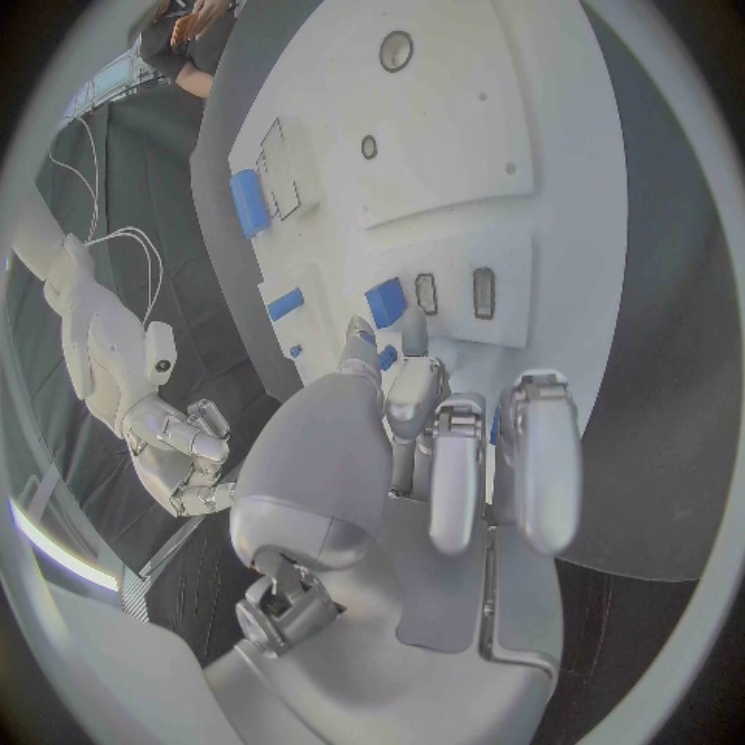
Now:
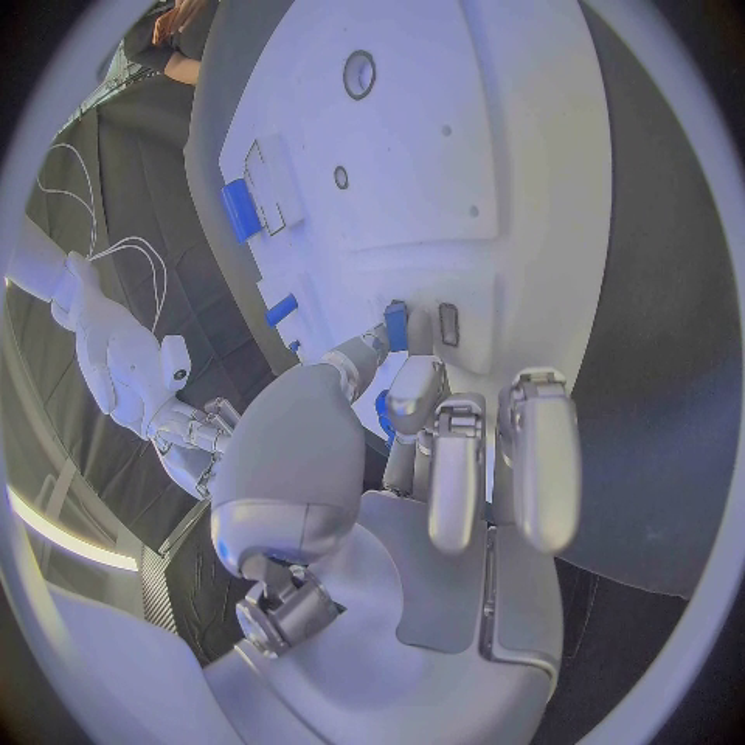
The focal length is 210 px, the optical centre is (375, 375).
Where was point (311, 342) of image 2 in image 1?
[315, 344]
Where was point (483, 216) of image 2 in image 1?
[520, 172]
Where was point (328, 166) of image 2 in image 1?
[355, 138]
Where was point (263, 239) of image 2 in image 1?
[269, 234]
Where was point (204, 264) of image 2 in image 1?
[201, 279]
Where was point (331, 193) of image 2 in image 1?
[356, 165]
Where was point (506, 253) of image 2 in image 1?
[541, 213]
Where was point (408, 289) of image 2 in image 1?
[436, 260]
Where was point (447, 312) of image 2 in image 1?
[482, 279]
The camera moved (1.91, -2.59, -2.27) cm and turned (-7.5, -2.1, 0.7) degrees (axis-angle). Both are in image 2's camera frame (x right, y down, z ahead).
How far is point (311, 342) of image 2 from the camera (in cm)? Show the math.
Match in image 1: (315, 344)
Lens distortion: small
With the camera's turn undone = (315, 344) rotated by (7.5, 2.1, -0.7) degrees = (321, 316)
Shift in y = 316 − 342 = -26 px
Pixels from centre = 316 − 375 = -59 px
Depth = (focal length × move down − pixels from centre × move ahead) / shift = (210 × (-2.59) − (-59) × (-2.27)) / (-26) = (-543.9 − 133.93) / (-26) = -677.83 / (-26) = 26.1 cm
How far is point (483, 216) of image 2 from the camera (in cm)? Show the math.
Match in image 1: (520, 172)
Lens distortion: too large to triangulate
Depth ≈ 7.5 cm
